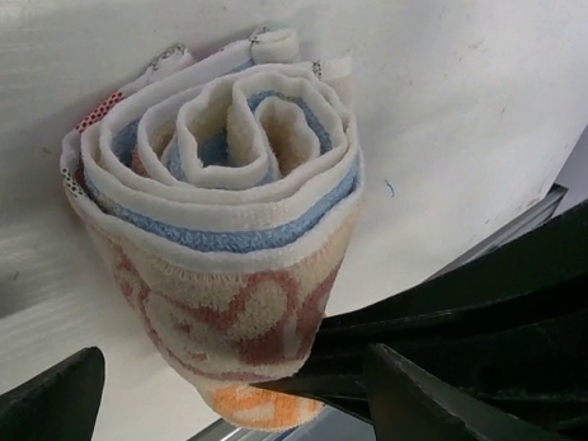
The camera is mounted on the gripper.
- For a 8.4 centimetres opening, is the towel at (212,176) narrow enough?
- Yes.
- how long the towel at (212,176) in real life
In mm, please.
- 130 millimetres.
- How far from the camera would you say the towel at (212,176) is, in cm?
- 11.8 centimetres.
